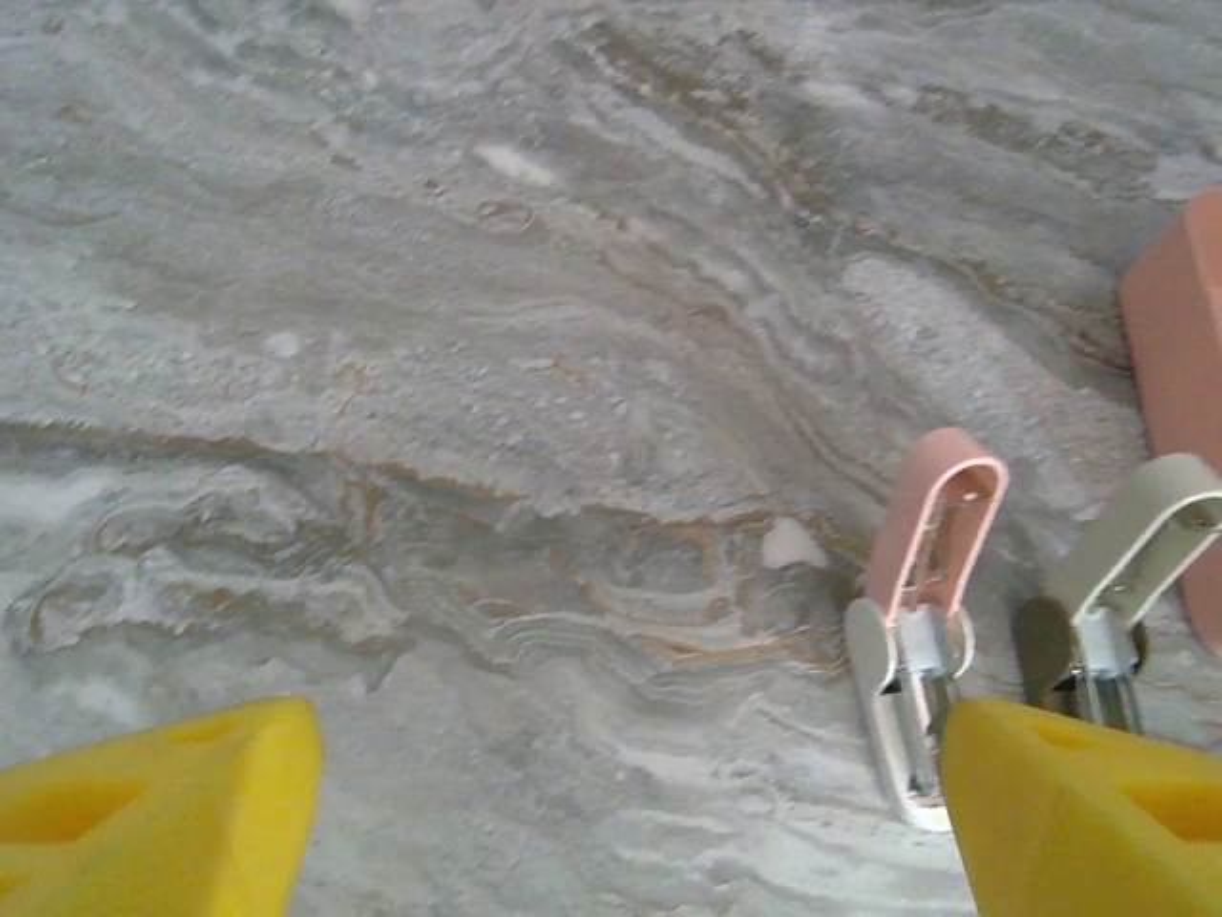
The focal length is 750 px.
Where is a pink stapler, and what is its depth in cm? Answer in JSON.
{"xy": [909, 639], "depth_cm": 21.5}
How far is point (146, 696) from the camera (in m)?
0.198
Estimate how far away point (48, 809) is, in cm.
7.0
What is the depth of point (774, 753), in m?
0.217
